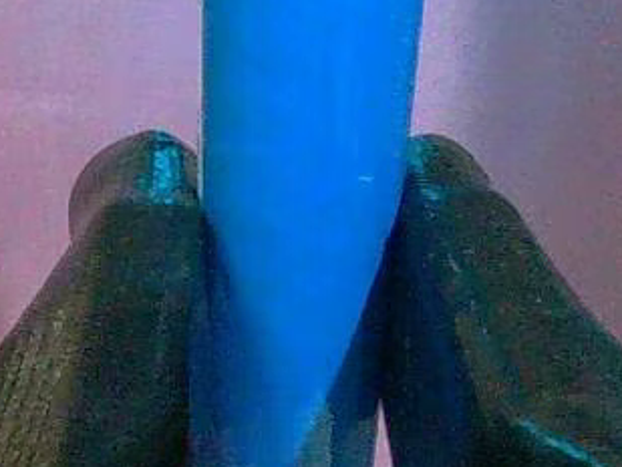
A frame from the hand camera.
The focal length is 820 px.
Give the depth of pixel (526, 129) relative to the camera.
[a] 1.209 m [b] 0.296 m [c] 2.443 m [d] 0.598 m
b
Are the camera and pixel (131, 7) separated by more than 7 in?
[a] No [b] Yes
b
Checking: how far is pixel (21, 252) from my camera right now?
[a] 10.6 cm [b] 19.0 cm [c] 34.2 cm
c
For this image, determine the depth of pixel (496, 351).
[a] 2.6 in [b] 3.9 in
a
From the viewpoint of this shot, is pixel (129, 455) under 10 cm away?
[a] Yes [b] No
a
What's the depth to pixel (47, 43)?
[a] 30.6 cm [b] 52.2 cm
a
